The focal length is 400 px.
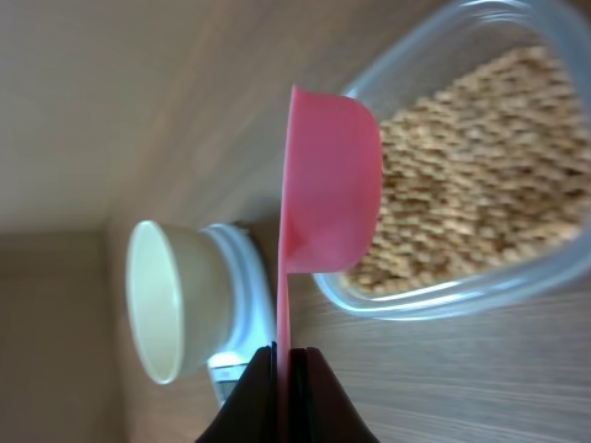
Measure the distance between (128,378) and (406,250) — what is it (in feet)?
3.130

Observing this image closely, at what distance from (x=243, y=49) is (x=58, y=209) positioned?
2.443 ft

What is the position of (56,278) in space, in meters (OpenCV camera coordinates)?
(-0.643, 0.154, 1.055)

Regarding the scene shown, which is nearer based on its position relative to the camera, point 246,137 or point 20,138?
point 246,137

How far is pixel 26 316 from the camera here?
994 millimetres

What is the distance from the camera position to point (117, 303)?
101.3 centimetres

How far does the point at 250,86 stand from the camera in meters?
0.427

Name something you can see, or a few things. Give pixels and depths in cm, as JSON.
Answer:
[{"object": "beans", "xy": [479, 166], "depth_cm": 19.0}, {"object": "scoop", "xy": [324, 185], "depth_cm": 13.2}]

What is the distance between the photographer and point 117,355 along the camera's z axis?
1046mm

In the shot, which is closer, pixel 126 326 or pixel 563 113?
pixel 563 113

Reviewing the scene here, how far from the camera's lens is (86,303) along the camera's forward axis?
3.531ft

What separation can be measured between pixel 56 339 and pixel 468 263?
111.9cm

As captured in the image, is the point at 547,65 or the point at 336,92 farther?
the point at 336,92

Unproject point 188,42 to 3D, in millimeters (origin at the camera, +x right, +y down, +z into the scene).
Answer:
(-146, -245, 542)

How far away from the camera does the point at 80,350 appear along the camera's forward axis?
3.394 feet

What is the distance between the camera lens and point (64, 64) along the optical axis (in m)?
0.524

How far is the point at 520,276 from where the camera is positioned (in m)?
0.149

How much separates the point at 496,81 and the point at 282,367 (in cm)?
17.0
